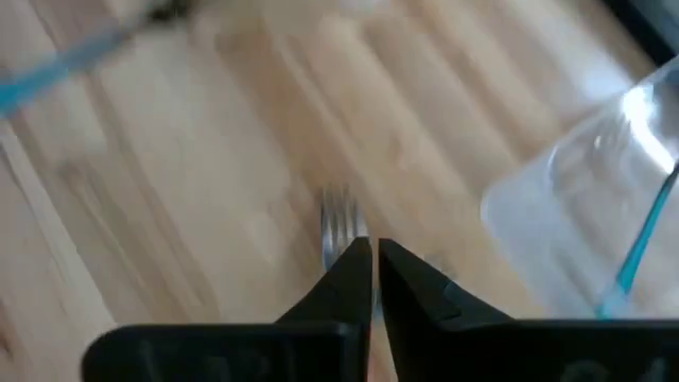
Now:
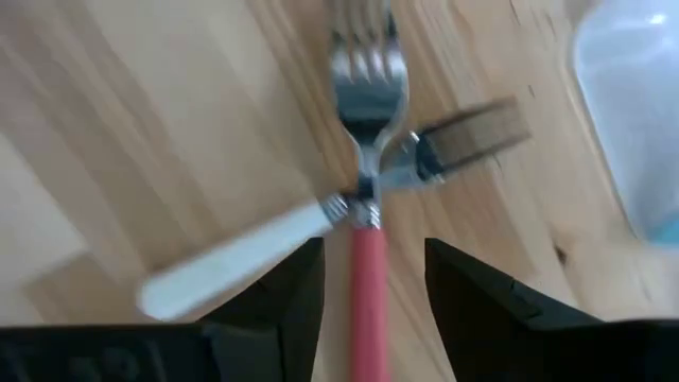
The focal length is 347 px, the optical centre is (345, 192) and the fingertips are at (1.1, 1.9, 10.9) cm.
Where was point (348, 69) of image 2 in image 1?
[331, 242]
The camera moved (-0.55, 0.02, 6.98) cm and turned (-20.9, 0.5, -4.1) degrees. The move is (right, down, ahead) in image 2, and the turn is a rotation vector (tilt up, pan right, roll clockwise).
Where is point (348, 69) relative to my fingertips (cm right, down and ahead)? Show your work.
Match in image 1: (331, 242)
Lens distortion: small
With the camera's turn undone = (331, 242) rotated by (20.9, -0.5, 4.1) degrees = (329, 113)
Disparity in y = 113 - 69 = 44 px
Pixels from centre = 113 - 192 = -79 px
Depth = (focal length * move down - pixels from centre * move ahead) / disparity = (347 * 0.02 - (-79) * 6.98) / 44 = (6.94 - (-551.42)) / 44 = 558.36 / 44 = 12.7 cm
Right of the camera = (x - centre x) * depth / focal length = (348 - 345) * 12.7 / 347 = 0.1 cm
Down from the camera = (y - centre y) * depth / focal length = (69 - 192) * 12.7 / 347 = -4.5 cm
From the fingertips = (right, down, depth) - fingertips = (0.1, -4.5, 12.7) - (1.1, 1.9, 10.9) = (-1.0, -6.4, 1.8) cm
Would the fingertips close on that exact spot? no
